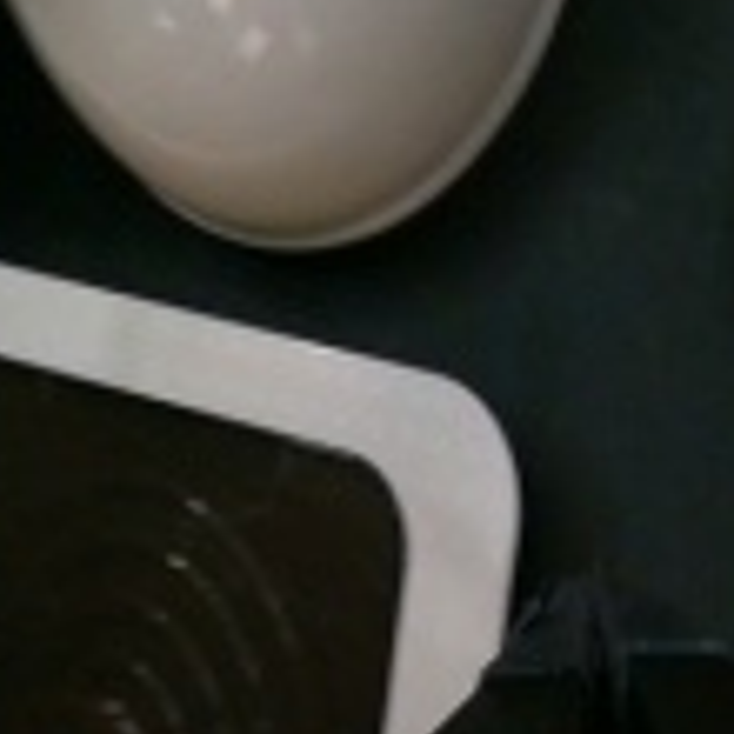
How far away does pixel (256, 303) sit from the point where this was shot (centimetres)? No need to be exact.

About 24 cm.

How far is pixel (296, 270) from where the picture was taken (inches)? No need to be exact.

Looks like 9 in.

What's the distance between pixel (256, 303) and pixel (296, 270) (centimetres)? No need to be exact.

I get 1 cm.

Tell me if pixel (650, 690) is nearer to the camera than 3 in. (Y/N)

N

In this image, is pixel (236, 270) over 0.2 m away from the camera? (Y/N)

Y

